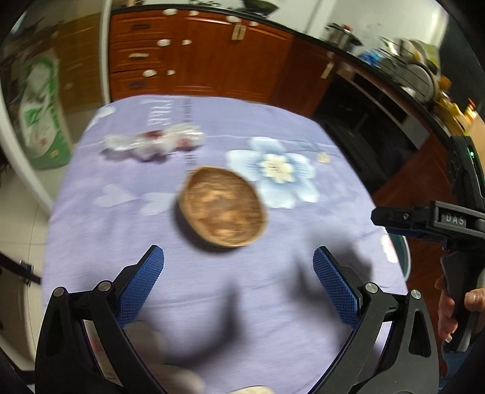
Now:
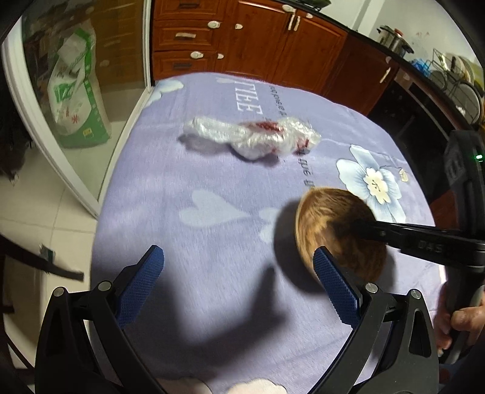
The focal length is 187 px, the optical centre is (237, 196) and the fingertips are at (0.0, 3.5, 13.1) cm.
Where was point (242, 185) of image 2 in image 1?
[137, 178]
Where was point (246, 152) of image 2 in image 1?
[141, 155]
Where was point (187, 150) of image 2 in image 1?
[106, 159]
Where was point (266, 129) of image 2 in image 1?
[150, 137]
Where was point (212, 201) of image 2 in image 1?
[116, 190]
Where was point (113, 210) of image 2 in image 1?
[59, 203]
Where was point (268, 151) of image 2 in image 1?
[153, 152]
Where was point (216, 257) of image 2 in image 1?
[113, 225]
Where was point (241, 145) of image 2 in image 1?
[136, 151]
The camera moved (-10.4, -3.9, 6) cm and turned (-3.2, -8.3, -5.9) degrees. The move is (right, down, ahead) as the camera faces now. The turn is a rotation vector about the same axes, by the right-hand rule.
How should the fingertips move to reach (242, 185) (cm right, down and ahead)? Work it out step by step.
Match in image 1: (137, 178)
Lens distortion: too large to triangulate
Depth by eye ~ 18.1 cm
Right of the camera = (x - centre x) * depth / focal length = (242 - 237) * 18.1 / 187 = 0.5 cm
Down from the camera = (y - centre y) * depth / focal length = (185 - 196) * 18.1 / 187 = -1.1 cm
From the fingertips = (right, down, depth) - fingertips = (0.5, -1.1, 18.1) - (0.0, 3.5, 13.1) = (0.5, -4.6, 5.0) cm
Between the fingers? no
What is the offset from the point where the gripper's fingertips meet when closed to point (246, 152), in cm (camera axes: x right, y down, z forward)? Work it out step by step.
Match in image 1: (141, 155)
Lens distortion: too large to triangulate
Depth by eye ~ 18.9 cm
Right of the camera ~ 1.0 cm
Down from the camera ~ -4.6 cm
From the fingertips = (right, down, depth) - fingertips = (1.0, -4.6, 18.9) - (0.0, 3.5, 13.1) = (1.0, -8.1, 5.8) cm
Between the fingers? no
